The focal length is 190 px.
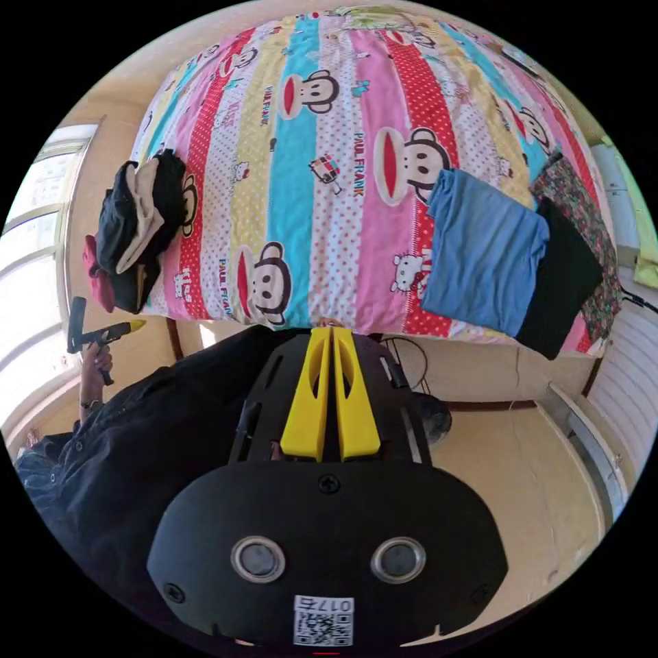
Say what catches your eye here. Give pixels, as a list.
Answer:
- bedsheet (308,199)
- blue garment (483,250)

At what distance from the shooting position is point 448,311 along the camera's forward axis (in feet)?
0.909

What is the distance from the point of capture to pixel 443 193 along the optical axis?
217mm

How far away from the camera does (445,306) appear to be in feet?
0.901
